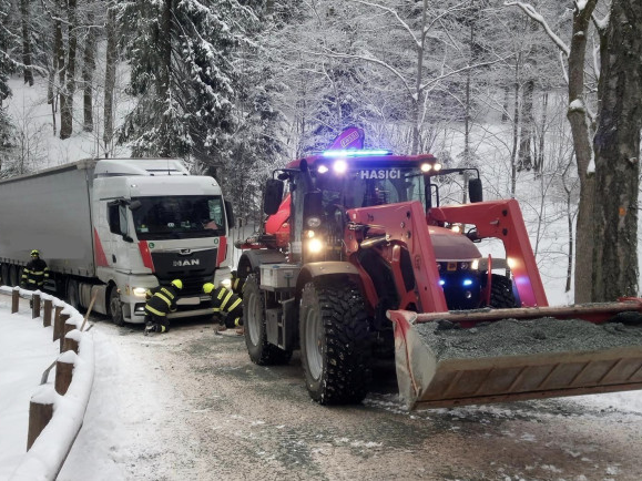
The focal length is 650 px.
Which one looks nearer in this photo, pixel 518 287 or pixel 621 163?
pixel 518 287

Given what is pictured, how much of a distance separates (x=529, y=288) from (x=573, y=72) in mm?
6368

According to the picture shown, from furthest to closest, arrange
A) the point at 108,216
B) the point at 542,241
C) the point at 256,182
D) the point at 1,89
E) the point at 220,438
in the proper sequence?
1. the point at 1,89
2. the point at 256,182
3. the point at 542,241
4. the point at 108,216
5. the point at 220,438

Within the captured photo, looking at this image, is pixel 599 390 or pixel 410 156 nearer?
pixel 599 390

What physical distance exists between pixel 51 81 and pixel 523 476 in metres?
41.4

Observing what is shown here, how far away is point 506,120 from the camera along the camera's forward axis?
69.9 feet

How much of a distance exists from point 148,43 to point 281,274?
1725 cm

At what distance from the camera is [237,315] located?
12.2 m

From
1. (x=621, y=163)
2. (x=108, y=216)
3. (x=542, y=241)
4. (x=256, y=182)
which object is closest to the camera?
(x=621, y=163)

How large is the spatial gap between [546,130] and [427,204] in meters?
12.2

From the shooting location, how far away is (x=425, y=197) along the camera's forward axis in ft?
25.6

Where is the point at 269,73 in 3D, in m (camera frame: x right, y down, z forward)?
(-1.80, -5.93, 23.17)

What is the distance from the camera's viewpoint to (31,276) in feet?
56.4

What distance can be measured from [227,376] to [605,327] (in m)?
4.82

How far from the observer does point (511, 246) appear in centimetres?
597

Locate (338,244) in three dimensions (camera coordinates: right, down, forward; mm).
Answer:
(201, 44, 7271)

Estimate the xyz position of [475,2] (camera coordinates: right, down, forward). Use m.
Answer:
(4.19, -6.47, 17.51)

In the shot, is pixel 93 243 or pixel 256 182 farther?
pixel 256 182

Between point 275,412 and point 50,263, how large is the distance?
494 inches

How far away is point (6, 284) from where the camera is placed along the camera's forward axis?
21.8 metres

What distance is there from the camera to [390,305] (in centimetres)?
641

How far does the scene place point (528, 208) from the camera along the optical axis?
2093cm

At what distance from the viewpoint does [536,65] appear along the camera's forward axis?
65.4 ft
